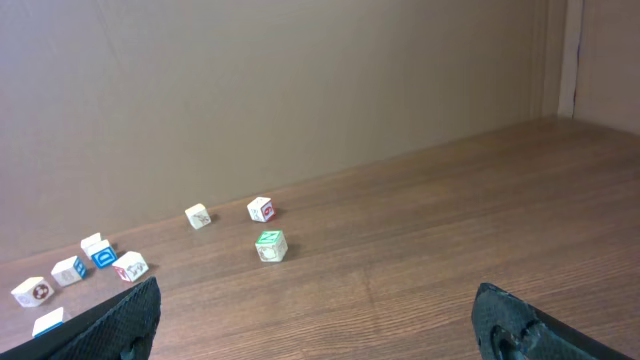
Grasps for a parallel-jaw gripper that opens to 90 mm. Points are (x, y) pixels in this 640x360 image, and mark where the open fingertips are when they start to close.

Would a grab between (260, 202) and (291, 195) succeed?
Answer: No

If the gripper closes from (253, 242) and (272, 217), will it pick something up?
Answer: No

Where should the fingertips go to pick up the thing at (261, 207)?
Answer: [[246, 217], [279, 210]]

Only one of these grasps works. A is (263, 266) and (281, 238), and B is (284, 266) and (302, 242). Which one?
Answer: A

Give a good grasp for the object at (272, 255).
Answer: [[275, 267], [288, 237]]

